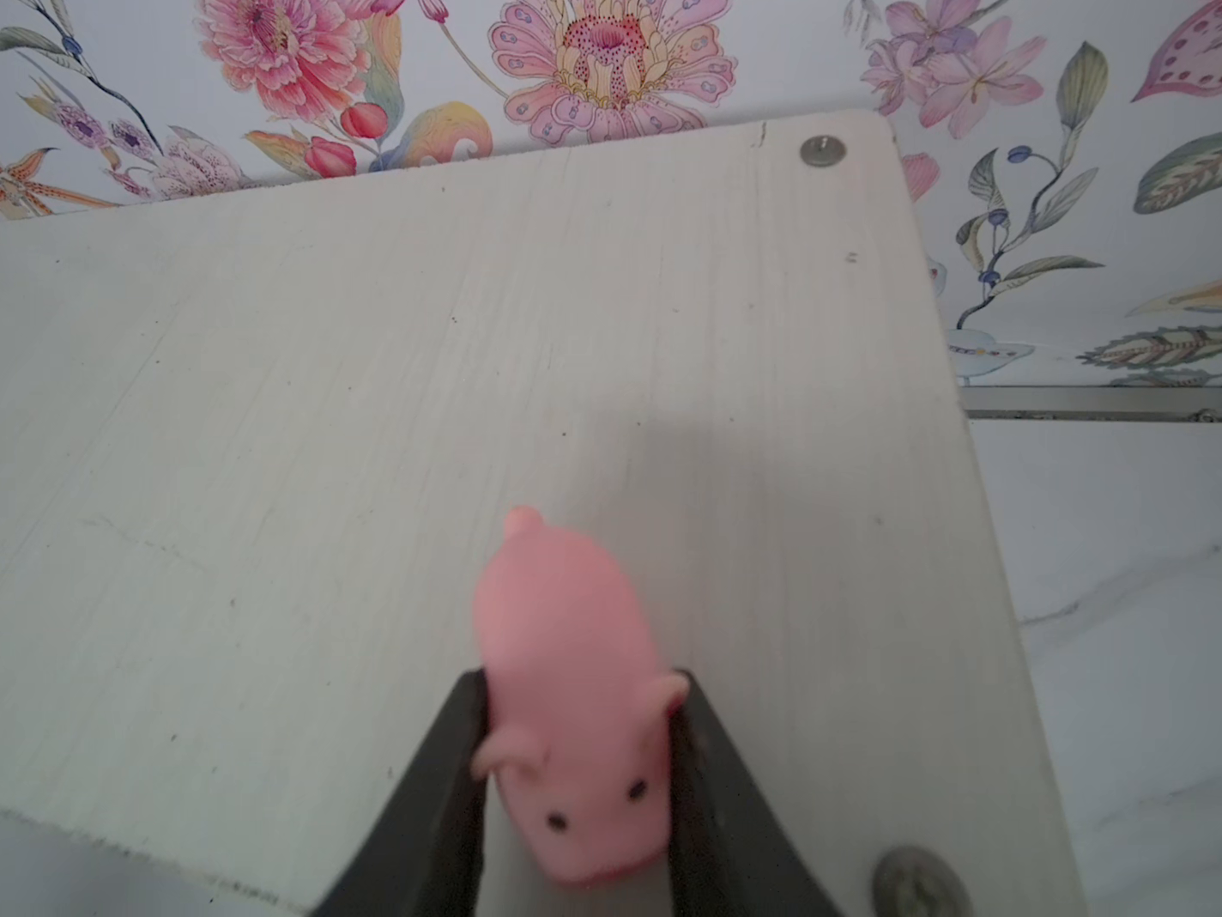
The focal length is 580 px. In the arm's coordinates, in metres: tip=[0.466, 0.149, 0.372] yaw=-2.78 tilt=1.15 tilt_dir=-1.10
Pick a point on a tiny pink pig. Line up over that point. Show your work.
Tiny pink pig: at (568, 645)
Going straight down, the gripper lands at: (577, 709)
Gap right in the picture ≈ 0.002 m
Gap up in the picture ≈ 0.006 m
Picture right, in the arm's axes = (cos(yaw), sin(yaw)) = (cos(-2.78), sin(-2.78)) = (-0.935, -0.354)
Picture up, in the arm's axes = (-sin(yaw), cos(yaw)) = (0.354, -0.935)
Move = gap right * picture right + gap up * picture up = 0.002 * (-0.935, -0.354) + 0.006 * (0.354, -0.935) = (0.000, -0.006) m
Target = tip + move = (0.466, 0.149) + (0.000, -0.006) = (0.466, 0.143) m
Length of the move = sqrt(0.000^2 + (-0.006)^2) = 0.006 m
Lined up before the move (within 0.02 m)? 0.006 < 0.02, so yes
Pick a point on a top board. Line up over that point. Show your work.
Top board: at (304, 466)
Going straight down, the gripper lands at: (577, 709)
Gap right in the picture ≈ -0.077 m
Gap up in the picture ≈ 0.058 m
Picture right, in the arm's axes = (cos(yaw), sin(yaw)) = (cos(-2.78), sin(-2.78)) = (-0.935, -0.354)
Picture up, in the arm's axes = (-sin(yaw), cos(yaw)) = (0.354, -0.935)
Move = gap right * picture right + gap up * picture up = -0.077 * (-0.935, -0.354) + 0.058 * (0.354, -0.935) = (0.093, -0.027) m
Target = tip + move = (0.466, 0.149) + (0.093, -0.027) = (0.559, 0.122) m
Length of the move = sqrt(0.093^2 + (-0.027)^2) = 0.097 m
Lined up before the move (within 0.02 m)? 0.097 >= 0.02, so no
